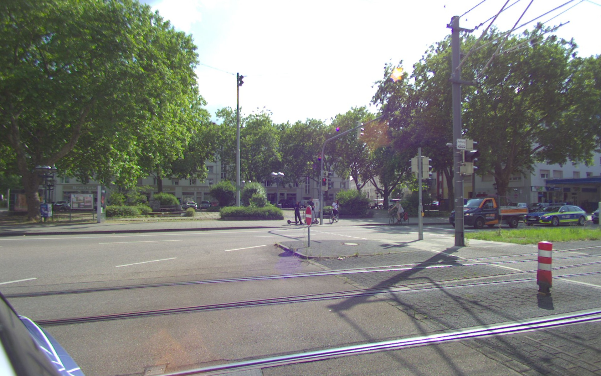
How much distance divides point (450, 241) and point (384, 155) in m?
36.7

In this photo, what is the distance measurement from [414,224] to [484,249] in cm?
1391

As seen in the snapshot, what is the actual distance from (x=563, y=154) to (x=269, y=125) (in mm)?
40235

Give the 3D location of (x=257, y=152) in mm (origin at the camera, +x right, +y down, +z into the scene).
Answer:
(-6130, -5362, 49937)

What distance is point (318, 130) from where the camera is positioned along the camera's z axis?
186 ft

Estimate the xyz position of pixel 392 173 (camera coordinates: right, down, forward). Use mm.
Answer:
(14426, -1953, 46627)

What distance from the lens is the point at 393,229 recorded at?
18.9 metres

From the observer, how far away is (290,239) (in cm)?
1296

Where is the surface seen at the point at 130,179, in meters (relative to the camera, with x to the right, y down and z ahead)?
(-19.19, -0.86, 36.11)

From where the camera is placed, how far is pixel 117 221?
936 inches

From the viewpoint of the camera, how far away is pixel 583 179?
45.8 metres

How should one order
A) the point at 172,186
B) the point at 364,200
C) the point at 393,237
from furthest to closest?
the point at 172,186 → the point at 364,200 → the point at 393,237

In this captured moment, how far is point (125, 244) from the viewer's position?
12.2 meters

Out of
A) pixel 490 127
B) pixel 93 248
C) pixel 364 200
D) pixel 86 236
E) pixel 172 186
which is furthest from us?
pixel 172 186

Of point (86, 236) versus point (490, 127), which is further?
point (490, 127)

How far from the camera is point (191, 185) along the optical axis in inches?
2879

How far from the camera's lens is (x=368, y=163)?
173 ft

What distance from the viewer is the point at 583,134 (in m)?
28.6

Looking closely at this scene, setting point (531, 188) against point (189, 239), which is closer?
point (189, 239)

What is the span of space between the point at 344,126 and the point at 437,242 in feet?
144

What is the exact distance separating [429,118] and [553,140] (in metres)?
11.2

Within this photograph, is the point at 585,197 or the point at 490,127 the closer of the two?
the point at 490,127

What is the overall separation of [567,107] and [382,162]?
82.3 ft
